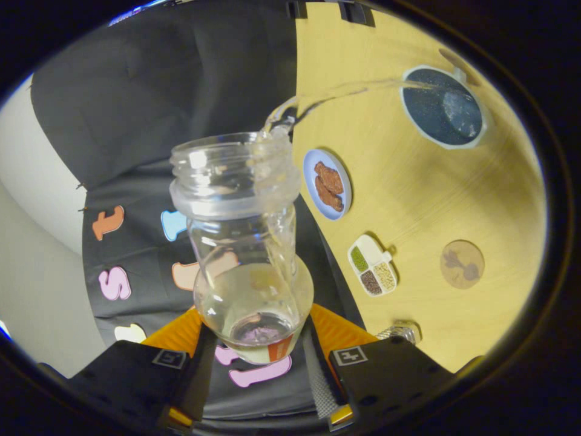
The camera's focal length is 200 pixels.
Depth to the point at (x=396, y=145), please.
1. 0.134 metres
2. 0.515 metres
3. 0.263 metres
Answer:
3
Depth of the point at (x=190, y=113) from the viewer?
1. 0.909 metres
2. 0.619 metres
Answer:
2
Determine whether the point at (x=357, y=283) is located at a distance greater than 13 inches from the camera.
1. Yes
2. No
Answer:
1
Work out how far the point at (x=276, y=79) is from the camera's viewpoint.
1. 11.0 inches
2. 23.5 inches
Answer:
2
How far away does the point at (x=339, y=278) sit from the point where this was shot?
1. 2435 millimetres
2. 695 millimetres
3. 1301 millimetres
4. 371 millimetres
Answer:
2
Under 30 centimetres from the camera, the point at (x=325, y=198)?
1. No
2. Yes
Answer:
1
